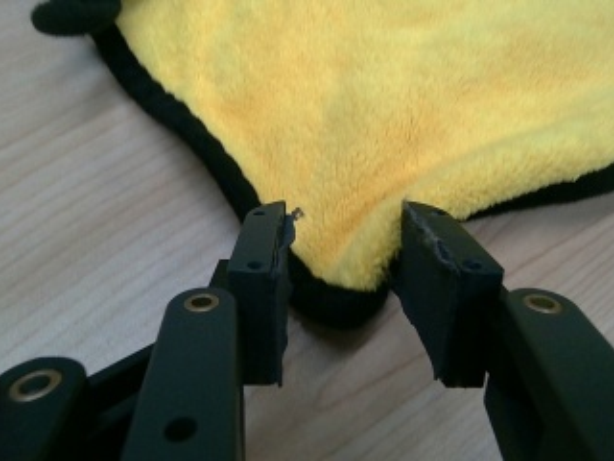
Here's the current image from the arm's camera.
How far does the point at 114,287 lie from the point of view of this shot (centimeters)?
11.5 centimetres
How far does the point at 288,438 lie from the point of view of this shot (centimeters)?
10.1 centimetres
How far does the point at 221,248 lie from the point of view of this shot (centimeters)?
12.1 centimetres
How far does the point at 73,37 lie from the point of view of this shot (centimeters)?
15.6 centimetres
